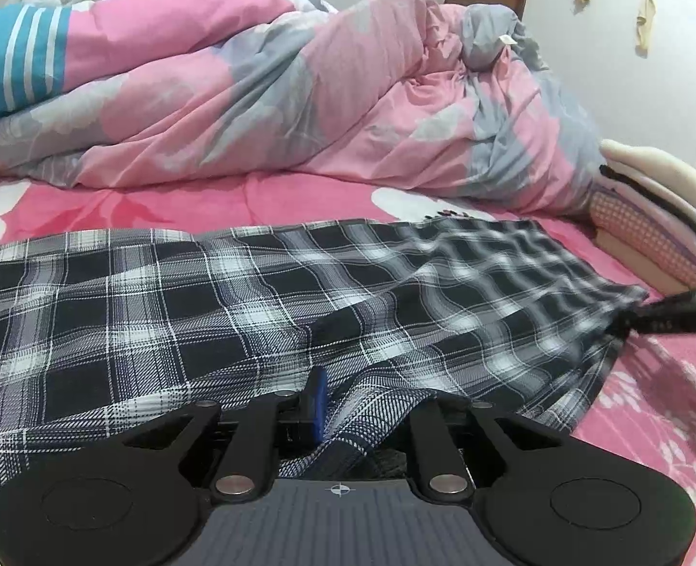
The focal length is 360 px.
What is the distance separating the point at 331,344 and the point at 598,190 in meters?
0.675

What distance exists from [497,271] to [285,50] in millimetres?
334

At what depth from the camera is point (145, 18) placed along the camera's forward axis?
29.3 centimetres

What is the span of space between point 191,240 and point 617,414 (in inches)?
12.59

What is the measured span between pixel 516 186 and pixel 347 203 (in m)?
0.298

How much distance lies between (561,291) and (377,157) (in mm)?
284

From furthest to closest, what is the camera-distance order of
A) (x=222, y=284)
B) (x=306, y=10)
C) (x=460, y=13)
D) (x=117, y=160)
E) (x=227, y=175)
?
(x=460, y=13) → (x=306, y=10) → (x=227, y=175) → (x=117, y=160) → (x=222, y=284)

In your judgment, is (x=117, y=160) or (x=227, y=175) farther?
(x=227, y=175)

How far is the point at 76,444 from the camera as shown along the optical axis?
91mm

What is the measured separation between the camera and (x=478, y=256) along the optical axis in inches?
13.07

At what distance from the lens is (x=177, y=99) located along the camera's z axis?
0.316 meters

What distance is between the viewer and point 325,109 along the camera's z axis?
16.04 inches

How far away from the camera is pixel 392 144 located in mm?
450

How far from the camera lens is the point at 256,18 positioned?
0.418 meters

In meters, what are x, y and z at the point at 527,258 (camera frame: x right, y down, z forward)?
(0.204, -0.029, 0.374)

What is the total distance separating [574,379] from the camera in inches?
7.52

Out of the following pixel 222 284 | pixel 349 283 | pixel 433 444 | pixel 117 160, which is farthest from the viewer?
pixel 117 160

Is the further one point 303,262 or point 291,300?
point 303,262

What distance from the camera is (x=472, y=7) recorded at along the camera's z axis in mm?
585

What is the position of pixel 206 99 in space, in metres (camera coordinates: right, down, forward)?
(-0.147, -0.194, 0.322)

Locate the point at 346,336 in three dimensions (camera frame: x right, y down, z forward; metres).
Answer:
(-0.001, 0.028, 0.186)

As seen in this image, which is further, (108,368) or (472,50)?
(472,50)

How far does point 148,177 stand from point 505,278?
0.359m
